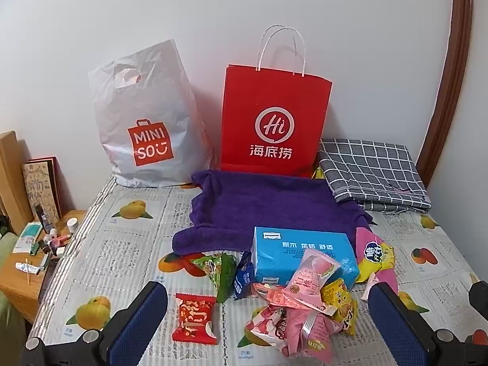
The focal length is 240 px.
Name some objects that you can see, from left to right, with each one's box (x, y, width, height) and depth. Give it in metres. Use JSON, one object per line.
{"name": "white plastic bag", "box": [88, 39, 124, 148], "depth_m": 0.441}
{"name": "red paper bag", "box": [128, 119, 45, 47], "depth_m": 0.459}
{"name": "purple towel", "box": [172, 170, 199, 85], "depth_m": 0.506}
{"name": "red snack packet", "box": [172, 293, 45, 52], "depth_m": 0.282}
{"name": "green snack packet", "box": [191, 253, 45, 50], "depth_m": 0.311}
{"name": "red paper bag", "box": [220, 27, 112, 150], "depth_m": 0.498}
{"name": "blue snack packet", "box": [234, 251, 20, 48], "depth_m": 0.325}
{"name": "pink snack packet", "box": [245, 305, 43, 51], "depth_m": 0.285}
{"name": "blue tissue box", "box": [252, 227, 107, 62], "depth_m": 0.339}
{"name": "pink snack packet", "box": [252, 283, 84, 33], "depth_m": 0.314}
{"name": "pink snack packet", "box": [286, 309, 57, 55], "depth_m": 0.233}
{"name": "checkered folded cloth", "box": [317, 139, 114, 74], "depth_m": 0.625}
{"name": "yellow snack packet", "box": [321, 278, 37, 57], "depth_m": 0.306}
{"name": "pink snack packet", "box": [355, 227, 40, 56], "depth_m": 0.379}

